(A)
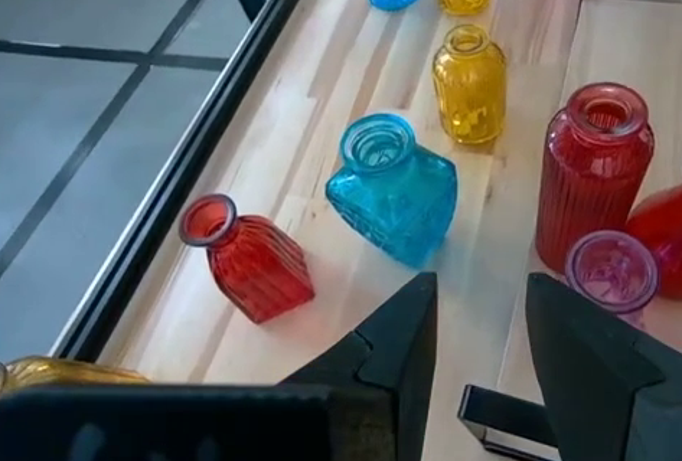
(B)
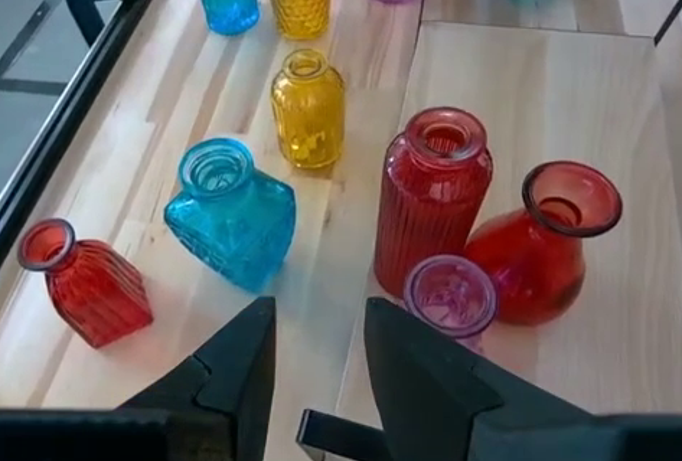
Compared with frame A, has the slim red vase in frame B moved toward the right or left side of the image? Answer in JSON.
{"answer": "left"}

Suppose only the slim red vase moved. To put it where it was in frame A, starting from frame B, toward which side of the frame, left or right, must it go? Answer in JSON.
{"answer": "right"}

